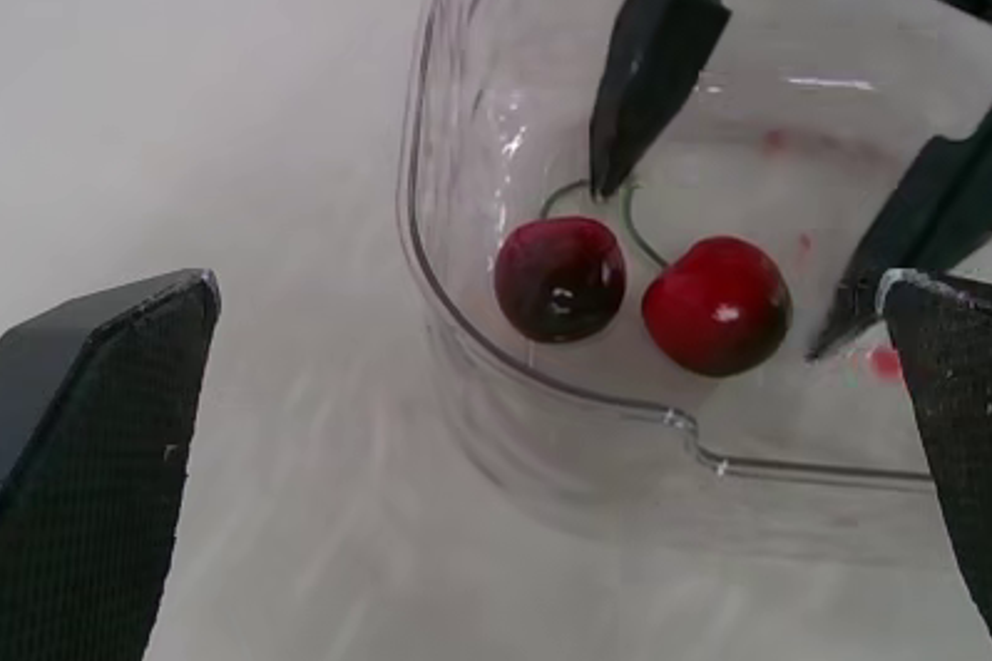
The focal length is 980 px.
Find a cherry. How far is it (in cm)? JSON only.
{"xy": [555, 267], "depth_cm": 22.1}
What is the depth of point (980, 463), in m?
0.08
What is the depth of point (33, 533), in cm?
6.2
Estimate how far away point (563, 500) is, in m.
0.21
